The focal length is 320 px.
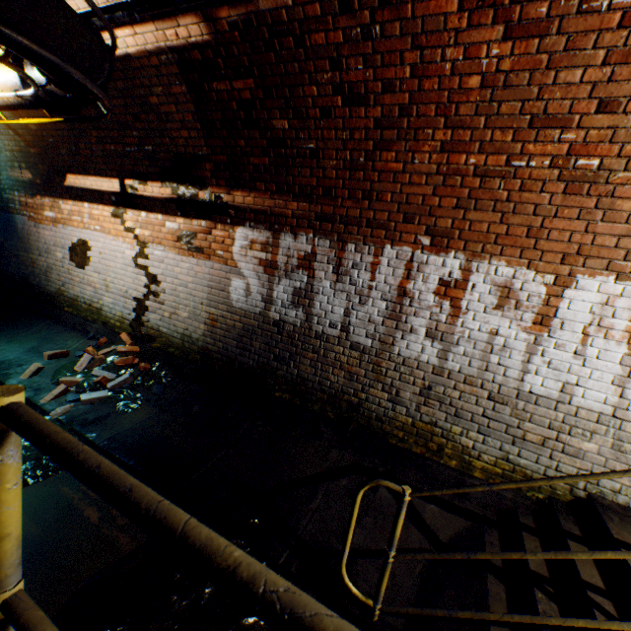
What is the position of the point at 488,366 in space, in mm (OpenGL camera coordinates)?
(1703, -500, -3105)

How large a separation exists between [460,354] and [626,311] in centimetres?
131

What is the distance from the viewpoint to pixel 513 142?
255 cm

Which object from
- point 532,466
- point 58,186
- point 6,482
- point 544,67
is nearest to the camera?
point 6,482

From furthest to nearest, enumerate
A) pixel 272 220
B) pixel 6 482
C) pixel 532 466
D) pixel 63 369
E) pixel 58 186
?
pixel 58 186, pixel 63 369, pixel 272 220, pixel 532 466, pixel 6 482

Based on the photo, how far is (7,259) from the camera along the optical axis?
7105 mm

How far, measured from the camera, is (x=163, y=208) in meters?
4.74

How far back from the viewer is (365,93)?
2809 mm

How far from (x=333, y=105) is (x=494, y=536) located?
4215 millimetres

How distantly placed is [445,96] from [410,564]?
394cm

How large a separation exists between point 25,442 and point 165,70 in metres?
4.47

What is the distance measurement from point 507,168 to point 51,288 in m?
7.96

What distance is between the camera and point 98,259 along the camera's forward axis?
5.63 metres

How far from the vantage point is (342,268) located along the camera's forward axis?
143 inches

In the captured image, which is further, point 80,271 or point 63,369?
point 80,271

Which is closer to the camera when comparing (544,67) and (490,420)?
(544,67)

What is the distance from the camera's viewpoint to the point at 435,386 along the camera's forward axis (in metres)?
3.35

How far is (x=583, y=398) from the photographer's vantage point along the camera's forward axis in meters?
2.80

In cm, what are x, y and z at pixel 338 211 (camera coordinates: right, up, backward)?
(26, 116, -351)

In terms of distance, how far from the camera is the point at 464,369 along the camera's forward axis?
10.5 ft

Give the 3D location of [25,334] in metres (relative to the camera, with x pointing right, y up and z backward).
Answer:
(-5.40, -0.36, -5.87)

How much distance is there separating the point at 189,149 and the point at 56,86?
69.5 inches

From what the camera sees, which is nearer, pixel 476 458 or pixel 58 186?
pixel 476 458
